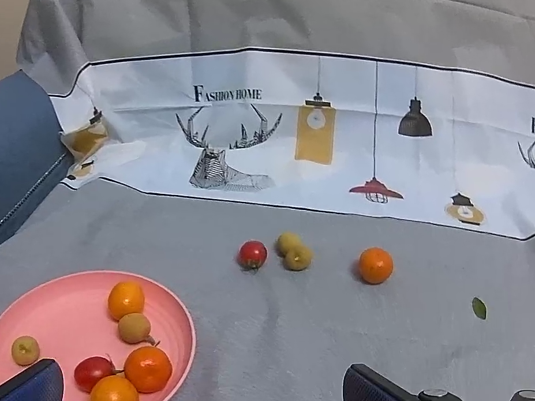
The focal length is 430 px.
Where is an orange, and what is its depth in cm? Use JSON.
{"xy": [376, 265], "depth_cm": 43.0}
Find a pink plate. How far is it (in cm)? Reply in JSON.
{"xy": [6, 328], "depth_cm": 38.7}
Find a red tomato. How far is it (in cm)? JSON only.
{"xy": [93, 372], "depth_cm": 33.8}
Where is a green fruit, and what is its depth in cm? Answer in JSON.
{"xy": [25, 349], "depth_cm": 36.6}
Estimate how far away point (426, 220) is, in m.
0.521
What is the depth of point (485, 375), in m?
0.329
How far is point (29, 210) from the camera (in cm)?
58.3
